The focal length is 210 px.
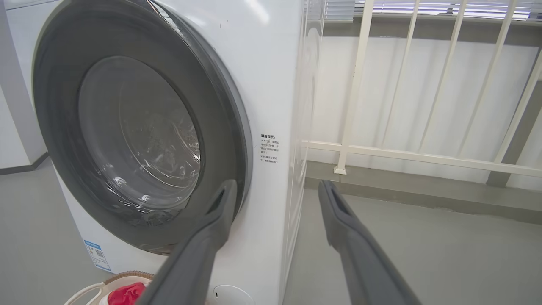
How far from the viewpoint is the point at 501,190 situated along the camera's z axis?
1.090 metres

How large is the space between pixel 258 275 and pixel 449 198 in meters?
1.102

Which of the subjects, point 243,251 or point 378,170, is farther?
point 378,170

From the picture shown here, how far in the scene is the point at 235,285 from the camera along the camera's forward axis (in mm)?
455

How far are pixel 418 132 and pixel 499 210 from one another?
0.541 m

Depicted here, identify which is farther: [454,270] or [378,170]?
[378,170]

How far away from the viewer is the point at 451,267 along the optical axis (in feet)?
2.208

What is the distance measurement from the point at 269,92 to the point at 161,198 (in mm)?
348

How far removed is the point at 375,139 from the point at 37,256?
1.494 metres

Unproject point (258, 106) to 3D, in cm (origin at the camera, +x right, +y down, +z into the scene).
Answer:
(-1.5, -6.7, 30.6)

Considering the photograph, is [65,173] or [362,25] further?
[362,25]

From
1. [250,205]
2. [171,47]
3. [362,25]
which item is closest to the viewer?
[171,47]

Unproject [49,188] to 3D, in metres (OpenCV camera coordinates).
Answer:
(-1.167, 0.195, 1.062)

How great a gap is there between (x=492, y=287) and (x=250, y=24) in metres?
0.972

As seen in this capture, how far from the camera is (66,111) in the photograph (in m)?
0.402

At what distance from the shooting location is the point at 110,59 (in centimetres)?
35.4

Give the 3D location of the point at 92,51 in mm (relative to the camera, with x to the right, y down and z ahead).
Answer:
(-293, -167, 334)

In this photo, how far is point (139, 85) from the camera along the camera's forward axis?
39.1cm

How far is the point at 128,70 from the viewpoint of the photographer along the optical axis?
373 millimetres

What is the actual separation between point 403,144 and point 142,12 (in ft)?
4.003

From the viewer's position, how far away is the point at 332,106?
43.24 inches

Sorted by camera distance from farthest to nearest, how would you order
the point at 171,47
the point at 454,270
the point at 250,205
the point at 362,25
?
the point at 362,25, the point at 454,270, the point at 250,205, the point at 171,47

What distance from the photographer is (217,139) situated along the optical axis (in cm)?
30.6
